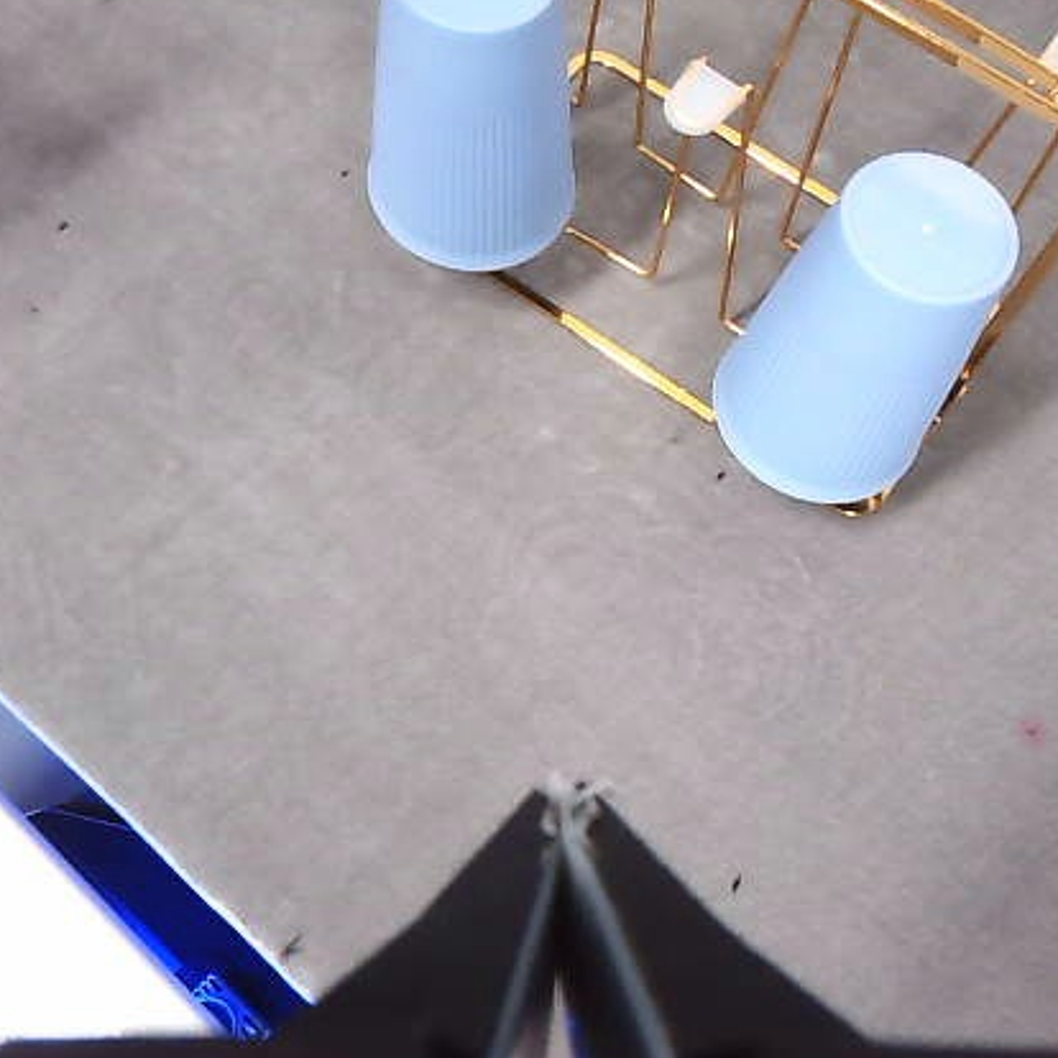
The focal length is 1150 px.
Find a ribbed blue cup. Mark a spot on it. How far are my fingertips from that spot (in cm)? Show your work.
Where the fingertips would meet: at (573, 816), depth ≈ 13.4 cm
Ribbed blue cup: at (471, 182), depth ≈ 39.8 cm
Forward = object depth - fingertip depth = 39.8 - 13.4 = 26.4 cm
Right of the fingertips ≈ -3.5 cm
Down from the fingertips ≈ -16.8 cm
Straight-line distance = √(forward² + right² + down²) = √(26.4² + (-3.5)² + (-16.8)²) = 31.5 cm
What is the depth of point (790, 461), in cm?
41.7
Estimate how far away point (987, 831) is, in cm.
43.9
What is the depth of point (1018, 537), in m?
0.479
